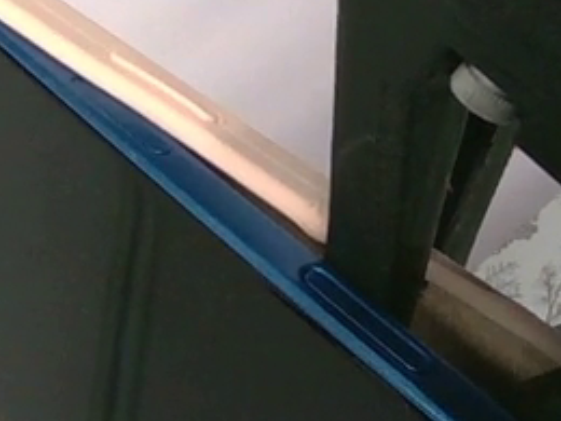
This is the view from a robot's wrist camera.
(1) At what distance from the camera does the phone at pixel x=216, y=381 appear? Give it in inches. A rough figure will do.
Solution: 5 in
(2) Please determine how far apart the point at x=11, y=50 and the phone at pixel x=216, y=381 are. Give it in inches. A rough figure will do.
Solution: 2 in
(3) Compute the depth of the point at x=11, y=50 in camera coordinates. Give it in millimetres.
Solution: 122 mm
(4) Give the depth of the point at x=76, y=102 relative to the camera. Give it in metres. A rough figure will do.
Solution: 0.12 m
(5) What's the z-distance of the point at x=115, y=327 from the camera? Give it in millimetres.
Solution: 128 mm
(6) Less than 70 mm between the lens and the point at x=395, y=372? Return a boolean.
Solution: false
